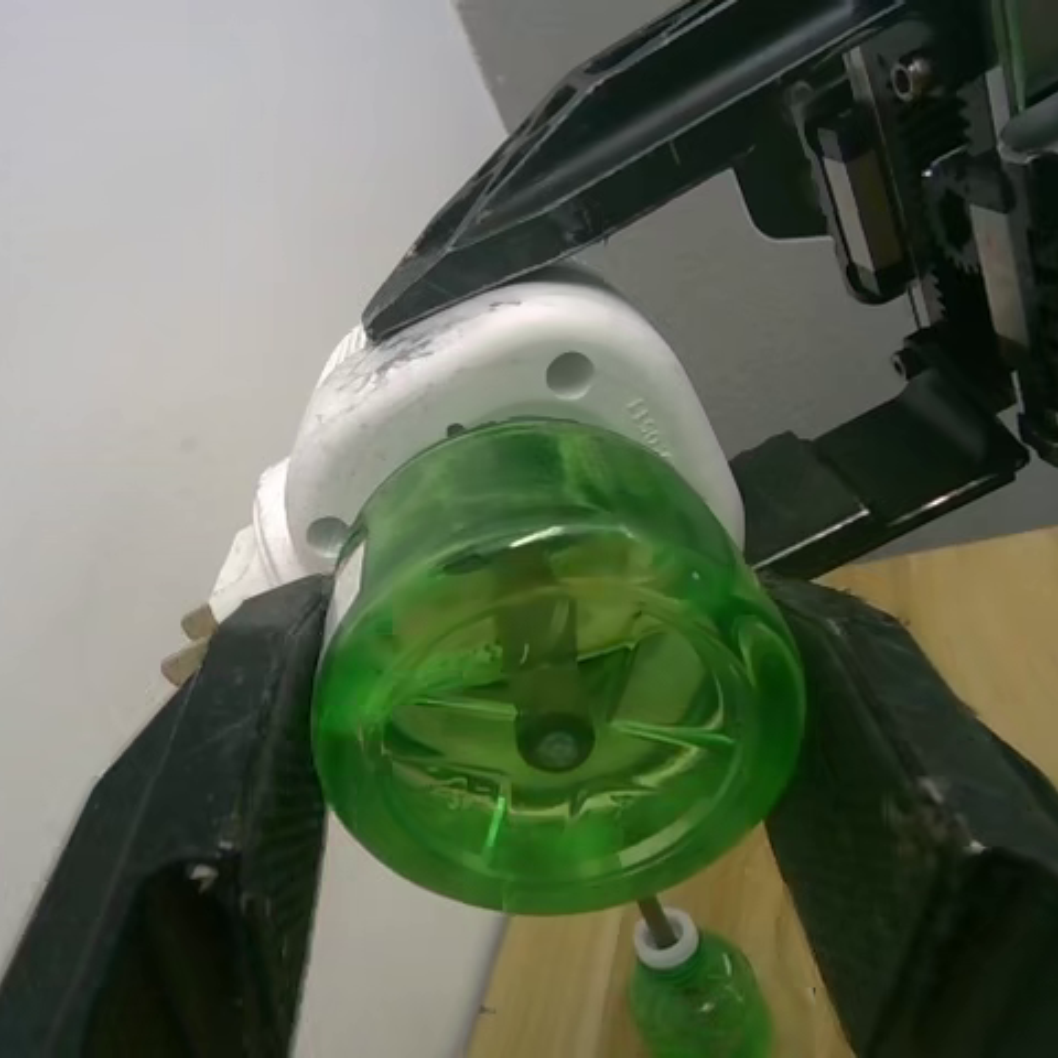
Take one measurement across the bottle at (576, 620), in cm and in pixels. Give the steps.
Physical size ~ 4.7 cm
Endpoints: (517, 912), (615, 433)
Size in the image = sqrt((615 - 517)**2 + (912 - 433)**2) = 489 px
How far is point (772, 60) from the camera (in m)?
0.098
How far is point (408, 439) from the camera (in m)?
0.099
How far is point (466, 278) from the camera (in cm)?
10.7
